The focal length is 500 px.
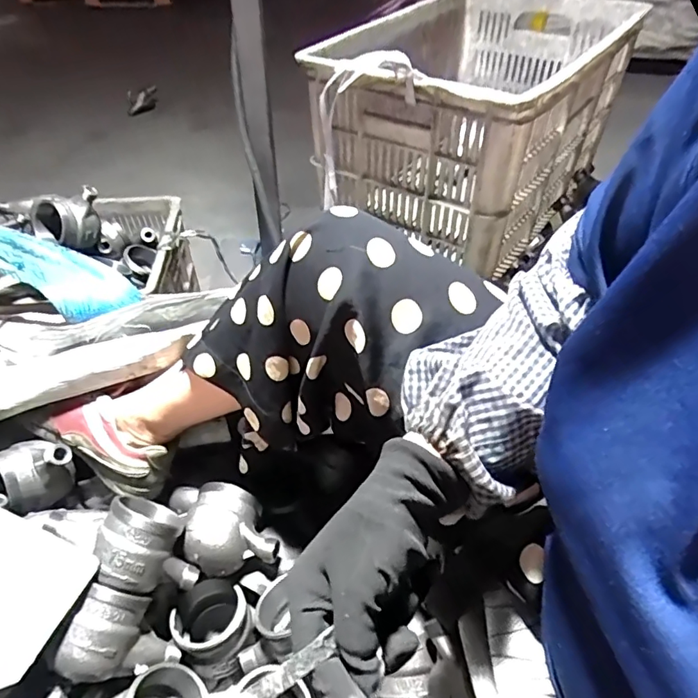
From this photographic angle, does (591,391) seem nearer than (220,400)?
Yes

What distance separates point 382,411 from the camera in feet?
1.389

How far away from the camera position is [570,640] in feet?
0.997

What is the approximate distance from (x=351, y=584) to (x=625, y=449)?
156 mm

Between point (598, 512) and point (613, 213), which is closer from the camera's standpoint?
point (598, 512)

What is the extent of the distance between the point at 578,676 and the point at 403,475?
14.9cm

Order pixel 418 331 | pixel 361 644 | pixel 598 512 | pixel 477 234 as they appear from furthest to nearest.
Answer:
pixel 477 234, pixel 418 331, pixel 361 644, pixel 598 512

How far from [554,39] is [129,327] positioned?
81.7 centimetres

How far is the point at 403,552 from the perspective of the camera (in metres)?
0.291

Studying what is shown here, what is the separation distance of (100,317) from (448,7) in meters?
0.767

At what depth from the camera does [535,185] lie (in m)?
0.686

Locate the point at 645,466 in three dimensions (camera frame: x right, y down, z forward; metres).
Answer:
(0.122, 0.048, 0.212)

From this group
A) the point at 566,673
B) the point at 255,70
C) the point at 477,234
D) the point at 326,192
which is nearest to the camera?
the point at 566,673

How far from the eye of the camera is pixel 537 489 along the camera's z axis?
0.361 meters

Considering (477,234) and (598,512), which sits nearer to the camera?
(598,512)

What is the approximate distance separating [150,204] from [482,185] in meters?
0.735

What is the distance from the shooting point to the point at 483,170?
1.954ft

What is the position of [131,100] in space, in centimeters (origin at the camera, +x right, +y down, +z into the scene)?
(-86.9, -99.3, 199.1)

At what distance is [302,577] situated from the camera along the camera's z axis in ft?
0.959

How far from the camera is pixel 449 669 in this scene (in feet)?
1.502

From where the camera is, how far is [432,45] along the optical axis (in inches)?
34.05

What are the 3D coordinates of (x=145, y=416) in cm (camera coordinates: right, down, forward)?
(-23.6, 7.8, 57.6)

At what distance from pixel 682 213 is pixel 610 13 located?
812mm
